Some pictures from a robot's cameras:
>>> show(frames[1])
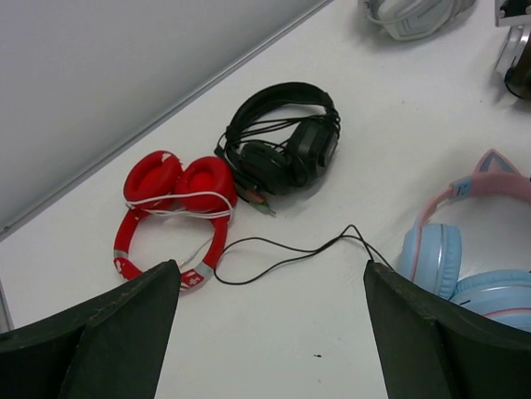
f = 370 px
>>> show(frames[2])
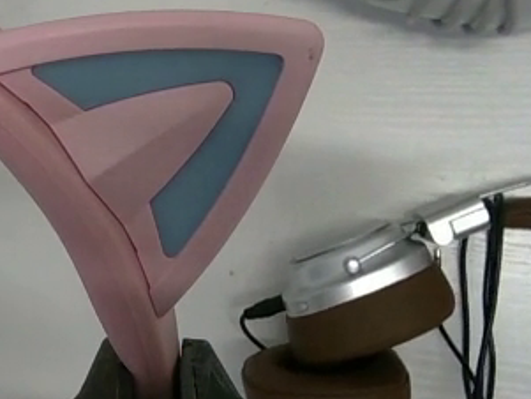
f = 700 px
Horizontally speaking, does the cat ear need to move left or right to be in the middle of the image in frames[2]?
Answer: right
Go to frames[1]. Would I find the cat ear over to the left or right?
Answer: right
